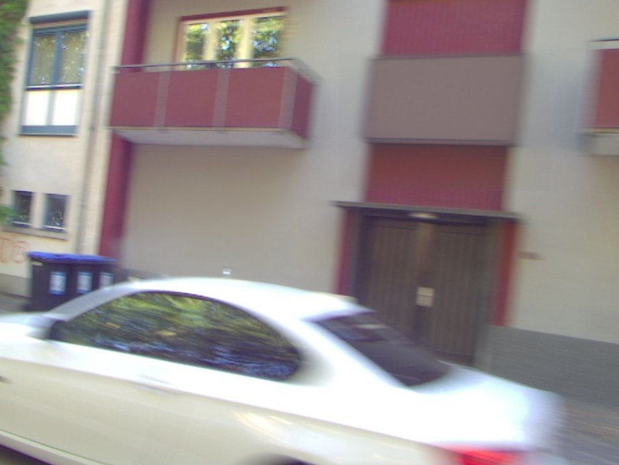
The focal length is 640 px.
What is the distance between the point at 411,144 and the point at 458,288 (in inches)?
162

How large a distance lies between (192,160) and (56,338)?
8378mm

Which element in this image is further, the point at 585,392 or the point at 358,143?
the point at 358,143

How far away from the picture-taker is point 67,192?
41.4 ft

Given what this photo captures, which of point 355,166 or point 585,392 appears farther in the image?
point 355,166

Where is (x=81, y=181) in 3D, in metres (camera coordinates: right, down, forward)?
(-4.61, -1.01, 12.51)

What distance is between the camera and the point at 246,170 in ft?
38.6

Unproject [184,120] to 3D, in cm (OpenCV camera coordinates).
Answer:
(-216, -184, 1087)

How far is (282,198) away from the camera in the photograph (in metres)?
11.3

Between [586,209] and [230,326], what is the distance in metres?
7.38

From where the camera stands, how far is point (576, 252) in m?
9.61

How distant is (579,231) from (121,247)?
26.0 ft

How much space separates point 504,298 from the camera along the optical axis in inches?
390

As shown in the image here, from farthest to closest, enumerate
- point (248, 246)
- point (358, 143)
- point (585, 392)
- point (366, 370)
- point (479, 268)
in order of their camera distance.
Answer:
point (248, 246) → point (358, 143) → point (479, 268) → point (585, 392) → point (366, 370)

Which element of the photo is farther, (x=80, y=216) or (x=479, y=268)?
(x=80, y=216)

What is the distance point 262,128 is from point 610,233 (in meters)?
5.10

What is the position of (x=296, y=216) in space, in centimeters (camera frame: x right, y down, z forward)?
(-25, -26, 1121)

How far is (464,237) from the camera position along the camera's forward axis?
10.4 meters

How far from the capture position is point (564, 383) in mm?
9508

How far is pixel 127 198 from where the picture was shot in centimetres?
1250

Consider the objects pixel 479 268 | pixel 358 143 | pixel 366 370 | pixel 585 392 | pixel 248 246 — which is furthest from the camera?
pixel 248 246

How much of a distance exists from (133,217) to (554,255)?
24.4 ft

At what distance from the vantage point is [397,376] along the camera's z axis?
135 inches
